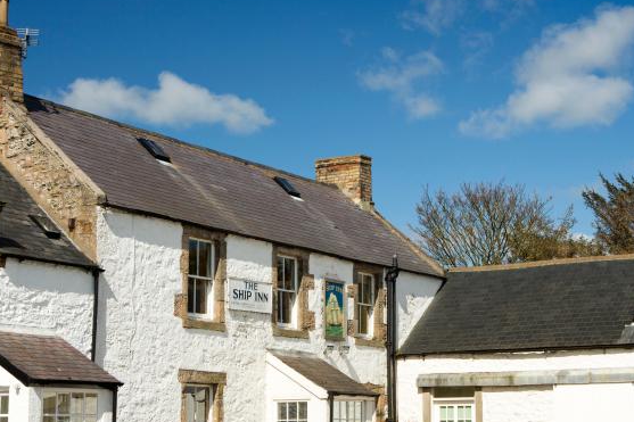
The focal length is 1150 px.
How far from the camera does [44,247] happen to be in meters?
18.3

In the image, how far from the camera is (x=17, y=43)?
834 inches

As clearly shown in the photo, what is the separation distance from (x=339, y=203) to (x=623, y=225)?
16.9m

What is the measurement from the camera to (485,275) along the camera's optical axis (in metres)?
28.6

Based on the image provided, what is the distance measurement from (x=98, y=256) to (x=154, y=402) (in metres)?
2.75

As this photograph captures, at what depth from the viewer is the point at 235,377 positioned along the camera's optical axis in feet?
70.8

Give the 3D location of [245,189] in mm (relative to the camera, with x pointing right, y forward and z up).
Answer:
(-1542, 24879, 463)

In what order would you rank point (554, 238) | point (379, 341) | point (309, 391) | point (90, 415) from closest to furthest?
point (90, 415) < point (309, 391) < point (379, 341) < point (554, 238)

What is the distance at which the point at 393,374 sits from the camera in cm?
2634

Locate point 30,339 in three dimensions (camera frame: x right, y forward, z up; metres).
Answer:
(-4.33, 17.49, -1.94)

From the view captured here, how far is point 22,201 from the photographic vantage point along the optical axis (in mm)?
19465

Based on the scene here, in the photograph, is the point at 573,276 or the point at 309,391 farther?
the point at 573,276

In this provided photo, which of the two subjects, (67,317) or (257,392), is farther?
(257,392)

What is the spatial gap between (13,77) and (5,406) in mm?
6983

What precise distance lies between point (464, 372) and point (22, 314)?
1115cm

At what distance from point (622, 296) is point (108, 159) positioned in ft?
38.0

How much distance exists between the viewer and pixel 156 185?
70.6ft

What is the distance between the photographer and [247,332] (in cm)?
2202

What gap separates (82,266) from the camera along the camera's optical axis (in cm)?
1864

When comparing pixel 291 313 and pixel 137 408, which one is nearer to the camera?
pixel 137 408

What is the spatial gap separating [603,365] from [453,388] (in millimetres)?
3584

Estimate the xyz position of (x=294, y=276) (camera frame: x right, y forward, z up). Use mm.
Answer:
(-466, 23660, -1359)

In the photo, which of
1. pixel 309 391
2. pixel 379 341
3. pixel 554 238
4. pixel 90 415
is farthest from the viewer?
pixel 554 238
